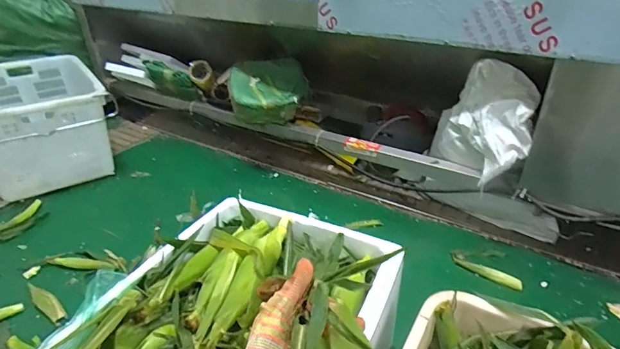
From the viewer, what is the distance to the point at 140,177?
167.5 centimetres

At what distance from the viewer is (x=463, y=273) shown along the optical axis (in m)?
1.174

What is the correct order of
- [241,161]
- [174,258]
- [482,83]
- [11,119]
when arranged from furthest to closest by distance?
1. [241,161]
2. [11,119]
3. [482,83]
4. [174,258]

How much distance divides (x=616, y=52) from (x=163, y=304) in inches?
44.10

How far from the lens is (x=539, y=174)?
1124 millimetres

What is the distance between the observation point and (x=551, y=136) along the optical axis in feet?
3.499

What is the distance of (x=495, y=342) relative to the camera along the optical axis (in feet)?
2.213

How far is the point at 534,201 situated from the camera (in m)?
1.152

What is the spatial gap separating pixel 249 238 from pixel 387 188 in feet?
2.692

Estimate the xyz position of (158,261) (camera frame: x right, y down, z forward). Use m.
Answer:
(-0.302, 0.173, 0.794)

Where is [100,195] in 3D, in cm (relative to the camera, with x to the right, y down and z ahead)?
(-80.0, 8.2, 152.6)

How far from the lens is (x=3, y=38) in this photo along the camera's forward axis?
184.3 centimetres

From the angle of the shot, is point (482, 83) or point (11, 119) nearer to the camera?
point (482, 83)

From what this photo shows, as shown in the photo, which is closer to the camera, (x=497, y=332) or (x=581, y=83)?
(x=497, y=332)

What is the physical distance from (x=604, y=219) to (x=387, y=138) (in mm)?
761

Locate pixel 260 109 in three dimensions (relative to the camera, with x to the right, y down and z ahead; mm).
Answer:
(-187, -248, 1519)

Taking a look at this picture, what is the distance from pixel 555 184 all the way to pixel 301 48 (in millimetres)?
1203

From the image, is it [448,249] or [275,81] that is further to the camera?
[275,81]

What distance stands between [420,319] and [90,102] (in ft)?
4.571

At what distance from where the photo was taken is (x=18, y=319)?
3.481ft

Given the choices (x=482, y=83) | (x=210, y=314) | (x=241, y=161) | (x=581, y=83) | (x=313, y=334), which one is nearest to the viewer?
(x=313, y=334)

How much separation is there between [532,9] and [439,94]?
0.676 metres

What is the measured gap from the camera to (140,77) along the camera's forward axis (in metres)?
2.084
